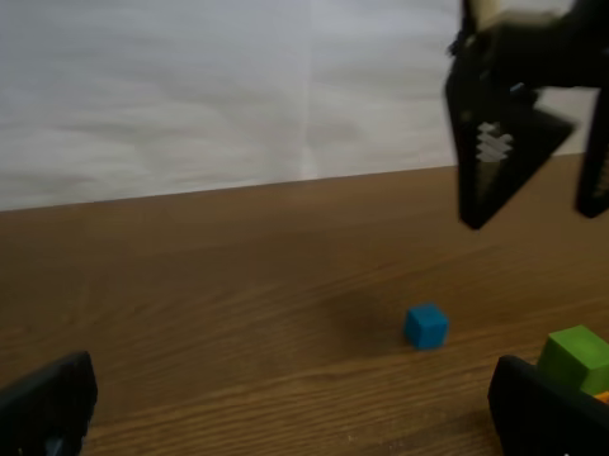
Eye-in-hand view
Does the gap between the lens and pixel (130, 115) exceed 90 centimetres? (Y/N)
N
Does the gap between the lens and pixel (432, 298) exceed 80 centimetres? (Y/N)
N
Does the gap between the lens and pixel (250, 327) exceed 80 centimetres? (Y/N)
N
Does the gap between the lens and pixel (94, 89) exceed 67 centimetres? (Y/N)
N
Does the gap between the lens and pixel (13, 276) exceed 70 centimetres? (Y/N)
N
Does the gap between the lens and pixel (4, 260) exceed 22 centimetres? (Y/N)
Y
